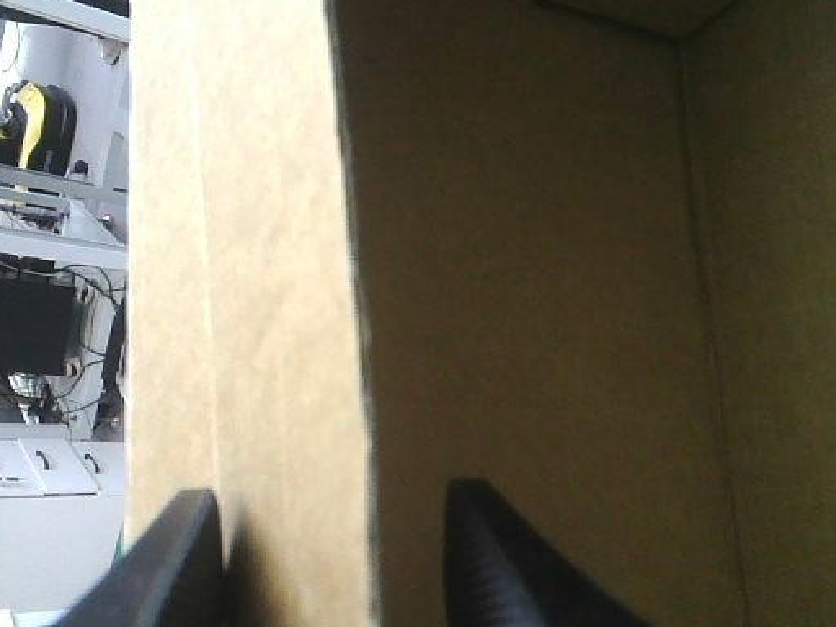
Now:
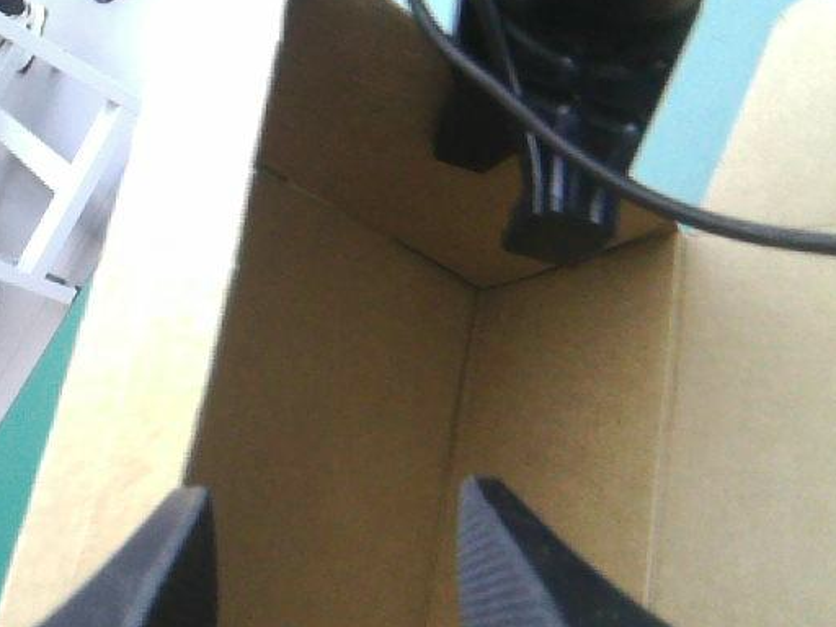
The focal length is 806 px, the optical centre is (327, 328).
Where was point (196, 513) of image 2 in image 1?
on the gripper
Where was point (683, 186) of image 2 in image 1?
out of view
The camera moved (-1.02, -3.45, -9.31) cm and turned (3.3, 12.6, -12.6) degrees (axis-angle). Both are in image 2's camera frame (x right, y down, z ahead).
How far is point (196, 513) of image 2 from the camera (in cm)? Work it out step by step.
Match in image 1: it moves with the camera, so can't triangulate
Estimated depth ~ 10.6 cm
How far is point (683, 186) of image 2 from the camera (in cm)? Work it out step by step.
Match in image 1: out of view, so can't triangulate
Estimated depth ~ 34.2 cm
